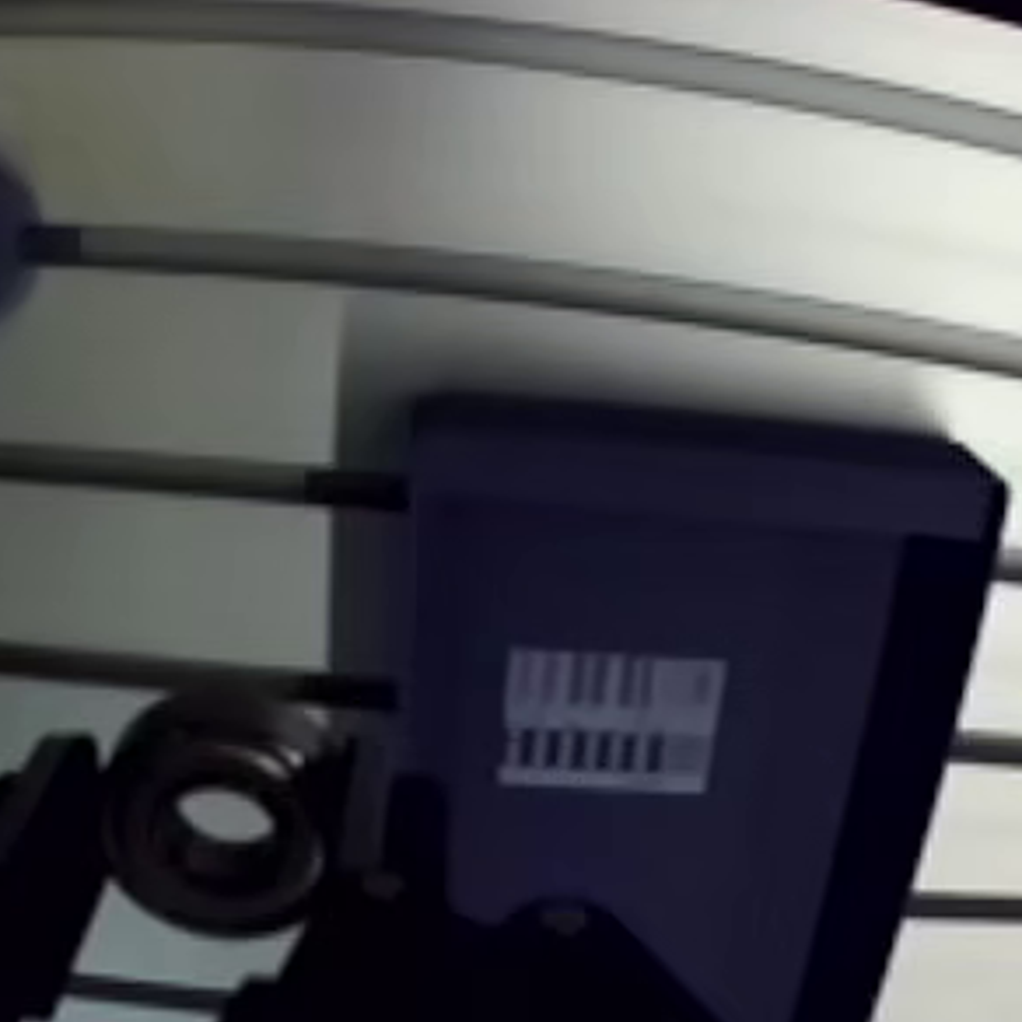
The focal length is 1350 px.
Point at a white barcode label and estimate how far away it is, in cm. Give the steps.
Pixel: (607, 708)
Edges: (504, 716), (714, 726)
Span in pixels = √((714 - 504)² + (726 - 716)²) = 210 px
Real span ≈ 5.0 cm
Depth = focal length × real span / span in pixels = 1350 × 5.0 / 210 = 32.1 cm
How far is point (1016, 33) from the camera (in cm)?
25.0
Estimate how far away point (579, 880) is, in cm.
33.2
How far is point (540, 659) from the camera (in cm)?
30.5
